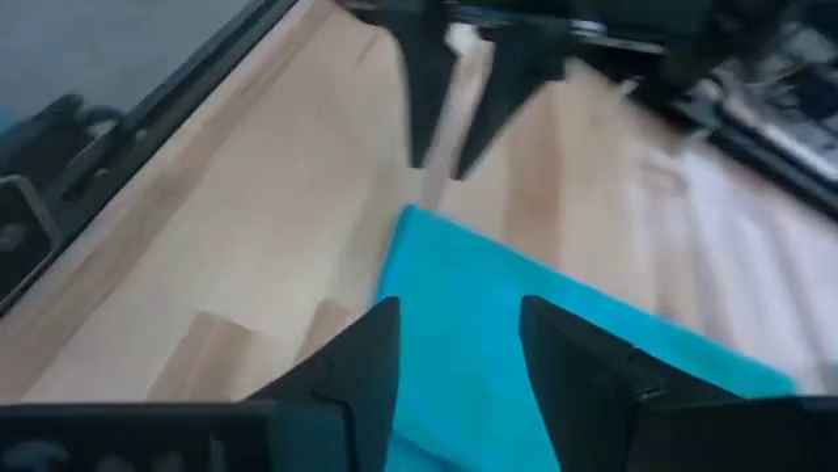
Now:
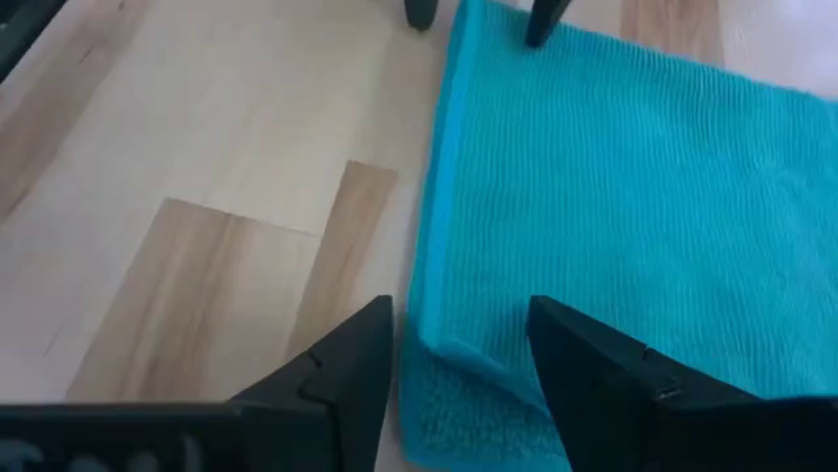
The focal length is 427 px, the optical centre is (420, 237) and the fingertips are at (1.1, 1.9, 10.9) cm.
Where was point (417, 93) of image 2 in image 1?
[367, 260]
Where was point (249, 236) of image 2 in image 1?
[252, 342]
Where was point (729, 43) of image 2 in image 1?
[564, 251]
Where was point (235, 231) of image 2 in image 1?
[243, 338]
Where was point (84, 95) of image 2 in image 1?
[154, 229]
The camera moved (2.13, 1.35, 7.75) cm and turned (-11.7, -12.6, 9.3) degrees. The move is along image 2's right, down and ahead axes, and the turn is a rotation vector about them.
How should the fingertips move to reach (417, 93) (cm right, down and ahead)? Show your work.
Match in image 1: (367, 260)
Lens distortion: small
Corrected for the turn = (367, 260) rotated by (11.7, 12.6, -9.3) degrees = (458, 173)
Shift in y = 173 - 93 = 80 px
Pixels from centre = 173 - 237 = -64 px
Depth = (focal length * move down - pixels from centre * move ahead) / shift = (427 * 1.35 - (-64) * 7.75) / 80 = (576.45 - (-496)) / 80 = 1072.45 / 80 = 13.4 cm
Right of the camera = (x - centre x) * depth / focal length = (417 - 420) * 13.4 / 427 = -0.1 cm
Down from the camera = (y - centre y) * depth / focal length = (93 - 237) * 13.4 / 427 = -4.5 cm
Offset = (right, down, depth) - fingertips = (-0.1, -4.5, 13.4) - (1.1, 1.9, 10.9) = (-1.2, -6.4, 2.5) cm
If I closed now, would that point be between the fingertips? no
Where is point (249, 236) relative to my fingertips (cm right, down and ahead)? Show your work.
Match in image 1: (252, 342)
Lens distortion: small
Corrected for the turn = (252, 342) rotated by (11.7, 12.6, -9.3) degrees = (367, 266)
Shift in x = 367 - 249 = 118 px
Pixels from centre = 367 - 420 = -53 px
Depth = (focal length * move right - pixels from centre * move ahead) / shift = (427 * 2.13 - (-53) * 7.75) / 118 = (909.51 - (-410.75)) / 118 = 1320.26 / 118 = 11.2 cm
Right of the camera = (x - centre x) * depth / focal length = (249 - 420) * 11.2 / 427 = -4.5 cm
Down from the camera = (y - centre y) * depth / focal length = (236 - 237) * 11.2 / 427 = 0.0 cm
Offset = (right, down, depth) - fingertips = (-4.5, 0.0, 11.2) - (1.1, 1.9, 10.9) = (-5.6, -1.9, 0.3) cm
If I closed now, would that point be between the fingertips? no
